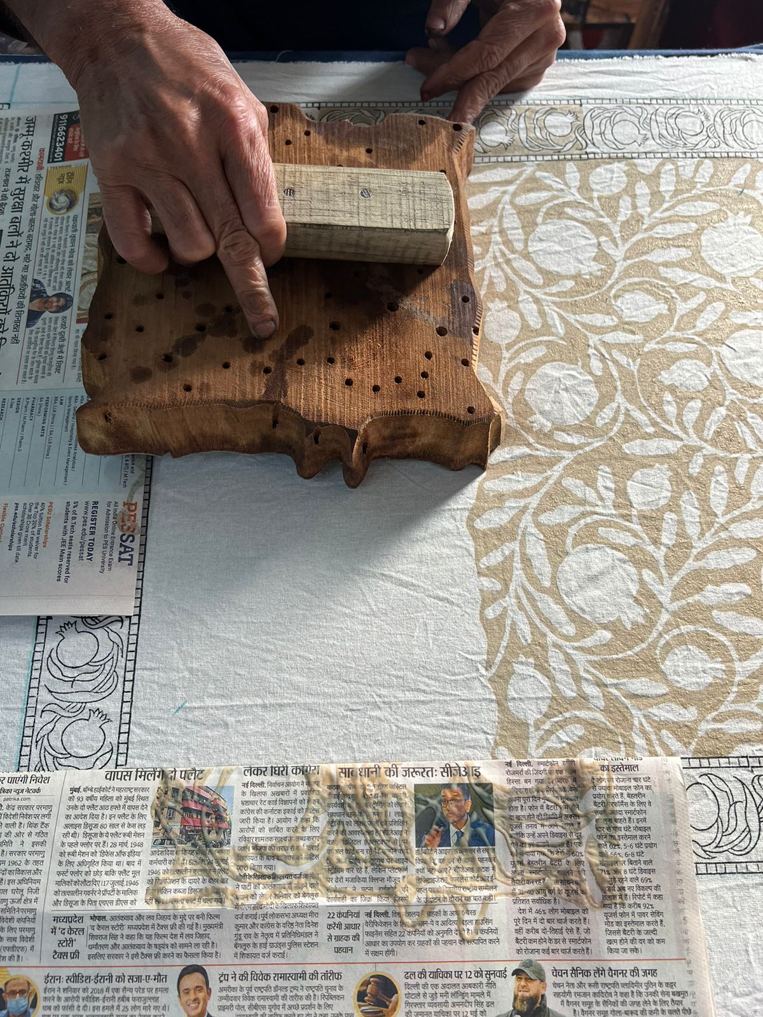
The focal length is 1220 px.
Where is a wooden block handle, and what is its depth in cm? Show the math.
Pixel: (364, 213)
Edges: (152, 216), (453, 220)
Size in pixels = sqrt((453 - 152)^2 + (220 - 216)^2) = 301 px
True size: about 14.1 cm
Depth = focal length * true size / size in pixels = 1220 * 14.1 / 301 = 57.1 cm
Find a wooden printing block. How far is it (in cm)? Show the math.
Pixel: (322, 343)
Edges: (81, 407), (471, 285)
Size in pixels = sqrt((471 - 81)^2 + (407 - 285)^2) = 409 px
True size: about 19.3 cm
Depth = focal length * true size / size in pixels = 1220 * 19.3 / 409 = 57.6 cm
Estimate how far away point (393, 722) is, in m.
0.55
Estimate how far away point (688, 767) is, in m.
0.54
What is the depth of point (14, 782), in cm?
53.6
